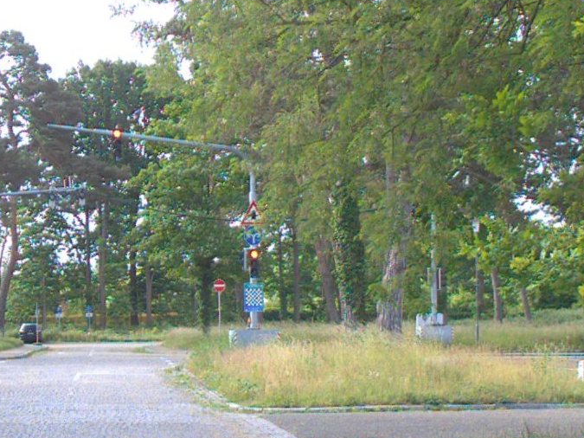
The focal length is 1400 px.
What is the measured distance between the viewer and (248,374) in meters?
27.2

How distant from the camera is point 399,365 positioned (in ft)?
88.0

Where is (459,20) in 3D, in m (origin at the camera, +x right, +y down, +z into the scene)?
(1.68, -1.91, 14.65)

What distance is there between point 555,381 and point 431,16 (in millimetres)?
14270

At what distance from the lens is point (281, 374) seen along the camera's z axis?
27.2m

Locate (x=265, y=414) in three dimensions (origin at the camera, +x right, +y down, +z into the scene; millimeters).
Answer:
(-439, 3044, 22820)

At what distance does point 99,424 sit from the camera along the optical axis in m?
19.9

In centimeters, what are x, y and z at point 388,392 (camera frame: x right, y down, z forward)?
(168, 288, 2450)

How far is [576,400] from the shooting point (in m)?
24.6

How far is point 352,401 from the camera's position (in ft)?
79.6

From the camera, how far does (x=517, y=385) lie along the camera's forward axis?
2536 cm

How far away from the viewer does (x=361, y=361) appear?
2791 centimetres

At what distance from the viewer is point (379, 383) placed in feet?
82.0
